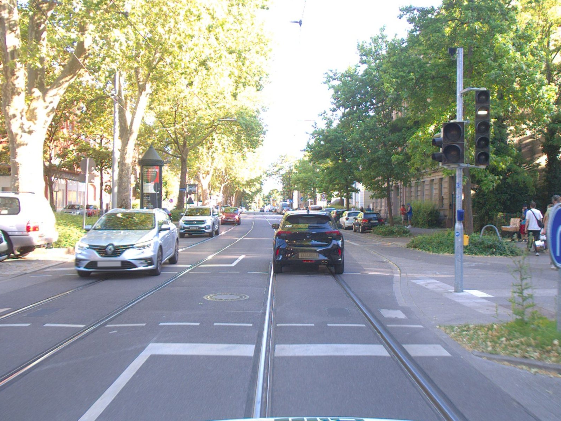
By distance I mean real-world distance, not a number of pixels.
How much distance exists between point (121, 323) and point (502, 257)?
1349cm

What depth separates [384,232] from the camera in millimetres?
33440

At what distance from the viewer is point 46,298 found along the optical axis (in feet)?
30.9

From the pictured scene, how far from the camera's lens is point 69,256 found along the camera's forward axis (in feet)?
57.5

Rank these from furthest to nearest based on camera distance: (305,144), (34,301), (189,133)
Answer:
(189,133) > (305,144) > (34,301)

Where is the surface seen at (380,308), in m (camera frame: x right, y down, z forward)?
(1.54, 1.44, 8.70)

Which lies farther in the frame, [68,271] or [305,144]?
[305,144]

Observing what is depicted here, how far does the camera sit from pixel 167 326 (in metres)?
7.29

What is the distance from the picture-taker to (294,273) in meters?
13.1

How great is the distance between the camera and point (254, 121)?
5324 cm

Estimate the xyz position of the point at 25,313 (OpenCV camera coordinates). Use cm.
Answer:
(-369, 141, 824)

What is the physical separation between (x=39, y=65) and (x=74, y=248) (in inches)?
228

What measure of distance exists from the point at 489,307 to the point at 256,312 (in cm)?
377

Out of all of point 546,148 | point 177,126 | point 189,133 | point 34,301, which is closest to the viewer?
point 34,301

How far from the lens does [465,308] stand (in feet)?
28.9

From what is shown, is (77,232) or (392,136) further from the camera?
(392,136)

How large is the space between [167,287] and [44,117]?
39.8ft

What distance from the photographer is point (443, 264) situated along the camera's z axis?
1556 cm

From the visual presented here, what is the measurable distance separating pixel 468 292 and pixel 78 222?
16.9 m

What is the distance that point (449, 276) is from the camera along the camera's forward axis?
12868 mm

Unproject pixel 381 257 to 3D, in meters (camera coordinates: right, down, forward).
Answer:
(3.24, 1.43, 18.09)

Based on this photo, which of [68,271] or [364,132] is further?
[364,132]

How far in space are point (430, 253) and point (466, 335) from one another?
1302 centimetres
